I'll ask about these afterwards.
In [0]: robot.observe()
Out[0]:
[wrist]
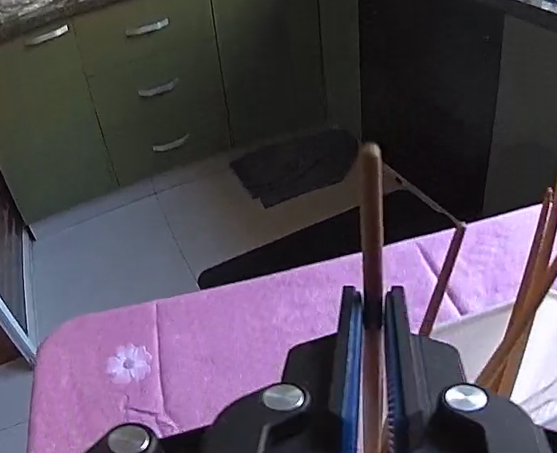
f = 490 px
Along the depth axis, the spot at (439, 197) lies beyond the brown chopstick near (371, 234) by 4 ft.
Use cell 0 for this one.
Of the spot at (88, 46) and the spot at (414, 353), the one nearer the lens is the spot at (414, 353).
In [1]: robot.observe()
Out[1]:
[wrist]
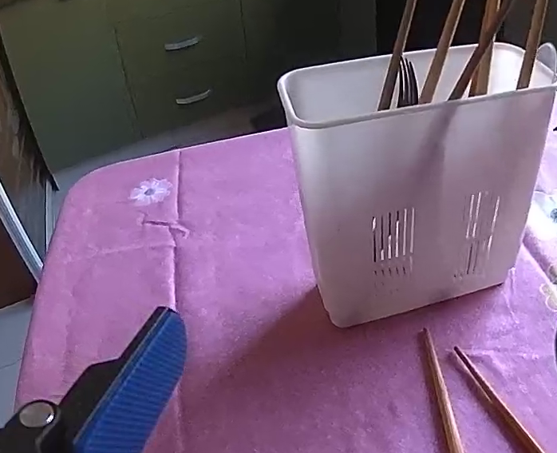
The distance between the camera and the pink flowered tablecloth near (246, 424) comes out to 1 ft.
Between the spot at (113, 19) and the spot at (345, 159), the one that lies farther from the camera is the spot at (113, 19).
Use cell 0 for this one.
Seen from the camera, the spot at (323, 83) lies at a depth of 6 ft.
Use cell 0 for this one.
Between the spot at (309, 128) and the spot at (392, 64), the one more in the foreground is the spot at (392, 64).
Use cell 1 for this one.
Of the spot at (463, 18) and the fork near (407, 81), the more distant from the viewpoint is the spot at (463, 18).
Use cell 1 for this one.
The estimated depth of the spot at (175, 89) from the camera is 6 ft.
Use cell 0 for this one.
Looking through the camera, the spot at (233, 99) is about 6 ft away.
